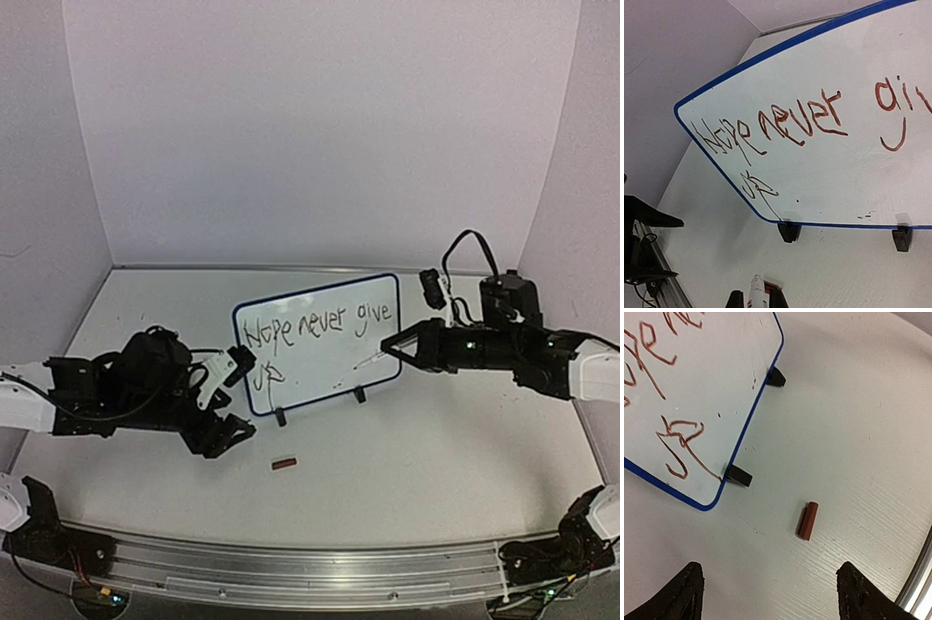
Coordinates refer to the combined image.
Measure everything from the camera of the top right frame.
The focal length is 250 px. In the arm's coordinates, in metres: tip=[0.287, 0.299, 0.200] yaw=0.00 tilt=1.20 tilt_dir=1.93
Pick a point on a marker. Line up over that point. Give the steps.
Marker: pixel (756, 307)
Spot straight below the gripper: (763, 297)
Error right in the image ≈ 0.003 m
Error up in the image ≈ -0.004 m
Image right, in the arm's axes = (cos(yaw), sin(yaw)) = (cos(0.00), sin(0.00)) = (1.000, 0.000)
Image up, in the arm's axes = (-sin(yaw), cos(yaw)) = (0.000, 1.000)
Move = error right × image right + error up × image up = 0.003 × (1.000, 0.000) + (-0.004) × (0.000, 1.000) = (0.003, -0.004) m
New position = tip + move = (0.287, 0.299) + (0.003, -0.004) = (0.290, 0.295) m
Length of the move = √(0.003² + (-0.004)²) = 0.005 m
Lined up before moving (within 0.02 m)? 0.005 < 0.02, so yes
